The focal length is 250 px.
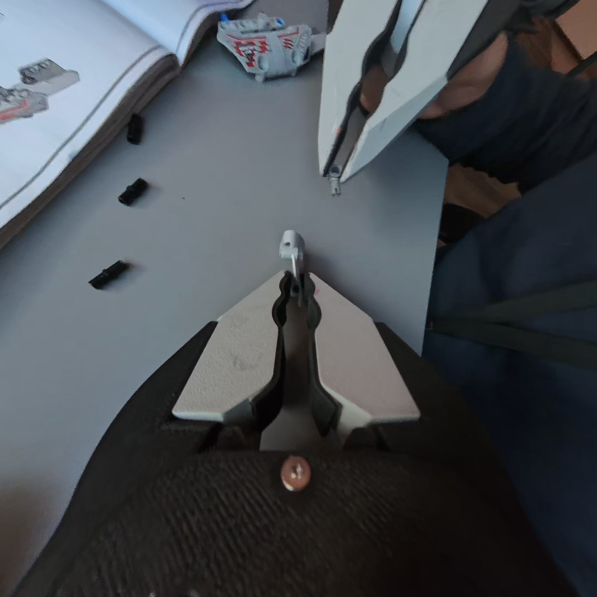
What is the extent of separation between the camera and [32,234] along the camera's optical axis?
0.356 feet

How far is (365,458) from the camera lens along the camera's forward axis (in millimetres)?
52

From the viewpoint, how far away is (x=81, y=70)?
4.69 inches

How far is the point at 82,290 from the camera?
0.11 metres

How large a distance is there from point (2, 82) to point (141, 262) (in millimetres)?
93

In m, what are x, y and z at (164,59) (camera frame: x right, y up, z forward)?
(-0.074, 0.132, 0.138)

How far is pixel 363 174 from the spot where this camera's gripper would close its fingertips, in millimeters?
117

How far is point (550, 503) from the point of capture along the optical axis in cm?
13.0

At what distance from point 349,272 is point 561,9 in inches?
50.65

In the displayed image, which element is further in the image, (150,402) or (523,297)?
(523,297)

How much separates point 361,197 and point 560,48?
18.647 feet

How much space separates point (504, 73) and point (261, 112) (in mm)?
202

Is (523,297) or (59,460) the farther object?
(523,297)

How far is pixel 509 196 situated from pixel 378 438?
7.942ft

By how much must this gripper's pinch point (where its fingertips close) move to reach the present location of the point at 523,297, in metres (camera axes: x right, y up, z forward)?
(0.161, -0.014, 0.026)

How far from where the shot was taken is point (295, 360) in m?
0.15

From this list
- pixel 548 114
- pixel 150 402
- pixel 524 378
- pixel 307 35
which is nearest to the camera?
pixel 150 402

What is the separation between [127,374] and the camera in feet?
0.36

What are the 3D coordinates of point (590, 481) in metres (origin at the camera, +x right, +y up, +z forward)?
(0.144, -0.090, 0.124)

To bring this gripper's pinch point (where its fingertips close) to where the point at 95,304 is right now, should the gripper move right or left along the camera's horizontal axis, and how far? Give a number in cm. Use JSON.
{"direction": "left", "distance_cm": 9.0}

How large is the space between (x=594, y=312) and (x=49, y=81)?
31.6 cm

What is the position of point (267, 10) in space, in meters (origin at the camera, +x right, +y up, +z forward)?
(-0.025, 0.235, 0.204)

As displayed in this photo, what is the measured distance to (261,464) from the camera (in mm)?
51

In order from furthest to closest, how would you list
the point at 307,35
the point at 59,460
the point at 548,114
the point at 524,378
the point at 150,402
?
the point at 548,114, the point at 307,35, the point at 524,378, the point at 59,460, the point at 150,402

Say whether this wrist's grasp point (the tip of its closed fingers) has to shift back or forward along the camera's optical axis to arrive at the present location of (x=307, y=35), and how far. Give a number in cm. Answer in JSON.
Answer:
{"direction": "forward", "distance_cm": 4.0}

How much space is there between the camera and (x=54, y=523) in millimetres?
92

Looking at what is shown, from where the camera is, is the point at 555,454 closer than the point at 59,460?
No
